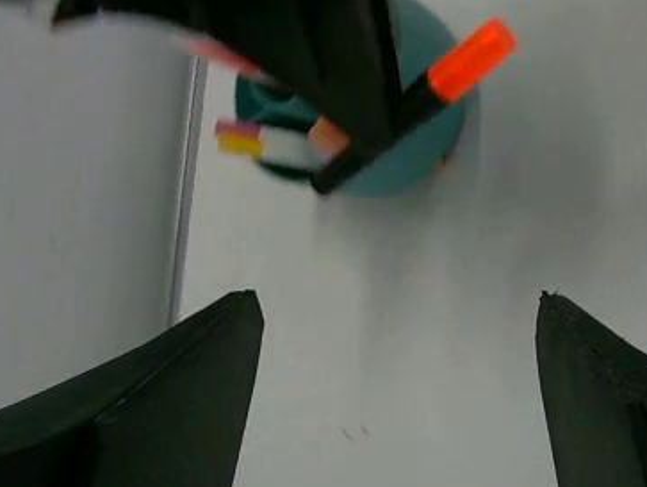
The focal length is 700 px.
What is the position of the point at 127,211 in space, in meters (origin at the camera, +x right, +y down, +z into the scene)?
(-0.190, -0.032, 0.718)

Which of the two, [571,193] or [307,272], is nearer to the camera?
[571,193]

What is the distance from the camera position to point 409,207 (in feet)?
1.663

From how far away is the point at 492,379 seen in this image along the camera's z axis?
0.443m

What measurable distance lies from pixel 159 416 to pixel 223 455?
0.111ft

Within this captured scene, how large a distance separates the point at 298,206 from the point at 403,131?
29.8cm

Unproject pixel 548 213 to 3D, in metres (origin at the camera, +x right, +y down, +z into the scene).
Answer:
(0.143, -0.019, 0.430)

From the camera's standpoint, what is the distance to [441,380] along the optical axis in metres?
0.470

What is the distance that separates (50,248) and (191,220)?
0.409 feet

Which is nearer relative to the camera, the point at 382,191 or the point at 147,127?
the point at 382,191

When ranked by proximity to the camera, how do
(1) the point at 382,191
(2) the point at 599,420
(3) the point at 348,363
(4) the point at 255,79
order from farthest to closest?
1. (3) the point at 348,363
2. (1) the point at 382,191
3. (4) the point at 255,79
4. (2) the point at 599,420

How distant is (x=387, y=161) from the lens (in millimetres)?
441

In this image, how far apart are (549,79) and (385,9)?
7.66 inches

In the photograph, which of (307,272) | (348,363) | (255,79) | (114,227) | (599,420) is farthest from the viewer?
(114,227)

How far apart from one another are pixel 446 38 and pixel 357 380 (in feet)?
0.827

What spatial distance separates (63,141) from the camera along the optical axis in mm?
673

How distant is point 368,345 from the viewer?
0.517 m

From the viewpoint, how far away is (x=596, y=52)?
0.419 metres

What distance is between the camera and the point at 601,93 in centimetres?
41.4

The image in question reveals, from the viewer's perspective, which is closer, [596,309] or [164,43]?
[596,309]

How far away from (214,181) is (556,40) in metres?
0.345

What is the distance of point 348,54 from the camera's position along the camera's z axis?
269 millimetres

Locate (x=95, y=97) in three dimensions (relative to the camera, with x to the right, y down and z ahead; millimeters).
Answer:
(-214, -139, 694)
